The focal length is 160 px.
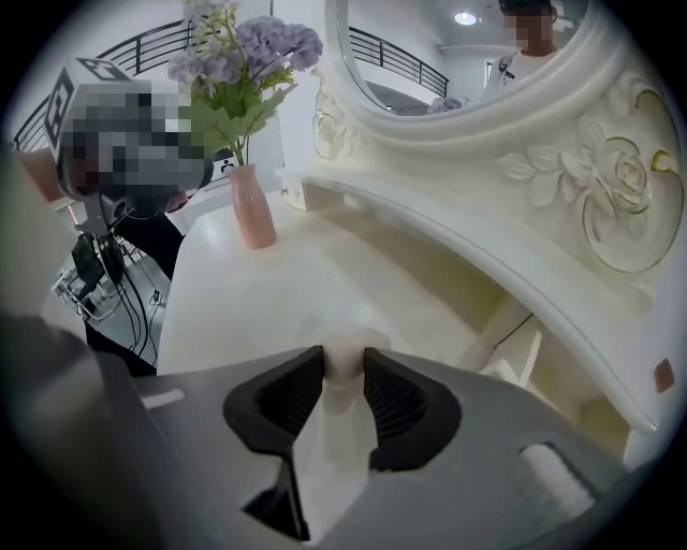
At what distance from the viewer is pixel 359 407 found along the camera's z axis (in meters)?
0.10

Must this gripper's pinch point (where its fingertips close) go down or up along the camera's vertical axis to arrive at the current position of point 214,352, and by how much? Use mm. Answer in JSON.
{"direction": "down", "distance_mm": 30}

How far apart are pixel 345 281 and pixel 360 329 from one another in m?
0.07

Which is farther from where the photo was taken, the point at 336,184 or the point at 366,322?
the point at 336,184

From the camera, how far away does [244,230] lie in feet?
0.78

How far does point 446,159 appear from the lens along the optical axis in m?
0.16

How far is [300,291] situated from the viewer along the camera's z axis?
18.5cm

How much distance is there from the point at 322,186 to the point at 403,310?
0.694 ft

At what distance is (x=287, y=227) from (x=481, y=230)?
31.0 cm

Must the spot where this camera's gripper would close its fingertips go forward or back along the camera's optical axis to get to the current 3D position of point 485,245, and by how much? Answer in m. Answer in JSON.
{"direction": "back", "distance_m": 0.021}

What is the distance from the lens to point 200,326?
0.15 metres

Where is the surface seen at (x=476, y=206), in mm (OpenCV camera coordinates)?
(155, -75, 151)

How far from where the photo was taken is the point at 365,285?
0.616 ft

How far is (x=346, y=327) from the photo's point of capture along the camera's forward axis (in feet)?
0.49

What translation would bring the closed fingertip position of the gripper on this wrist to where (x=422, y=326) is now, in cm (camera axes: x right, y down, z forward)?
(8.2, 0.0, 3.6)

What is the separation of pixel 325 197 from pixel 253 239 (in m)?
0.20

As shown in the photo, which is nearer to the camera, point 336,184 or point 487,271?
point 487,271

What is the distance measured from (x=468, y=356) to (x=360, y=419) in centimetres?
10.6

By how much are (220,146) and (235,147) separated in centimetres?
1.9

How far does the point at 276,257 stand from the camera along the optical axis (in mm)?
238

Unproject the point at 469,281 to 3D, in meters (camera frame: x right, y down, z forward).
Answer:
(0.162, 0.014, 0.178)

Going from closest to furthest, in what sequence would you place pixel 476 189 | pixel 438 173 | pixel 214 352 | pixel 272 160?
1. pixel 214 352
2. pixel 476 189
3. pixel 438 173
4. pixel 272 160

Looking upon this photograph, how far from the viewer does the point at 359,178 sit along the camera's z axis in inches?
9.18

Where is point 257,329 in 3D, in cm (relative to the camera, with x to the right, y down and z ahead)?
(-8.9, 6.0, 14.9)

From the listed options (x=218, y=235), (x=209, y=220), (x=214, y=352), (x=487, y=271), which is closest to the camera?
(x=487, y=271)

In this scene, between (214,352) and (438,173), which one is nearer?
(214,352)

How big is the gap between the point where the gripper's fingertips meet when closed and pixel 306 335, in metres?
0.05
